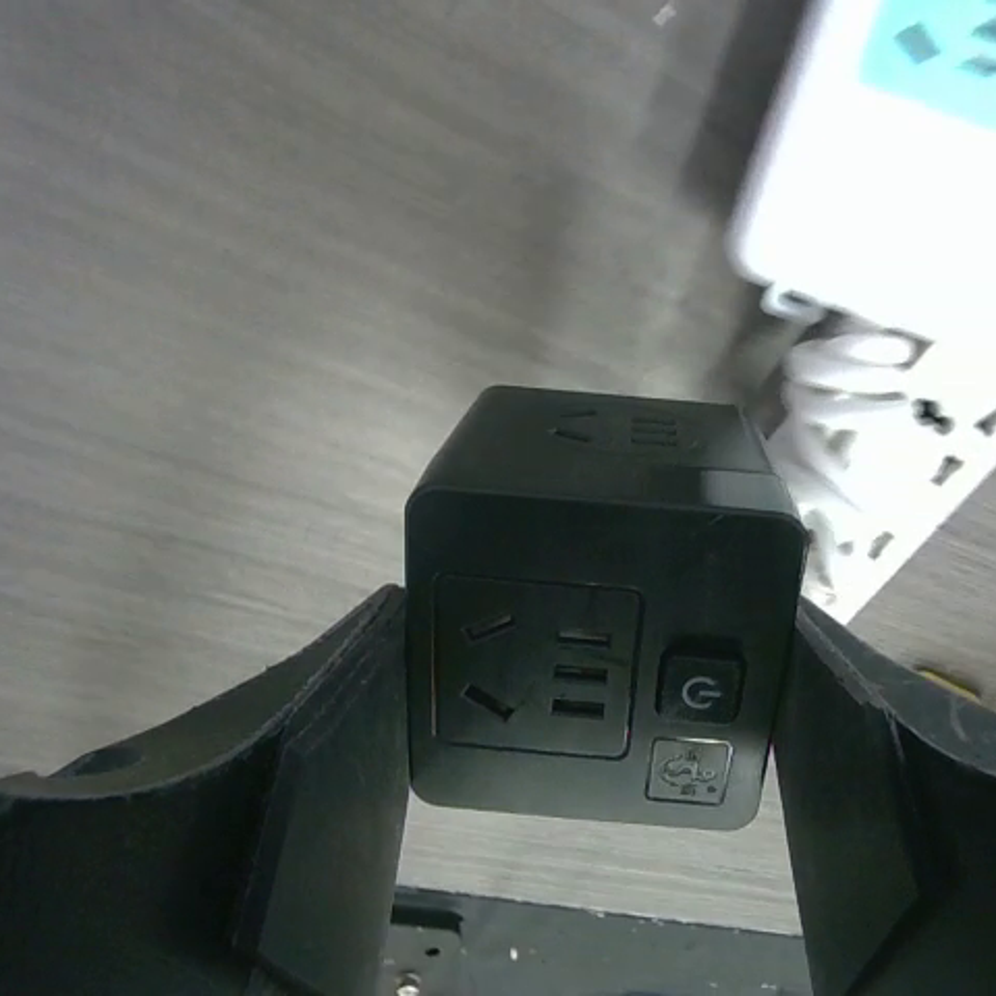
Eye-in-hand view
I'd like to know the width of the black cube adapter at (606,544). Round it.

0.06 m or so.

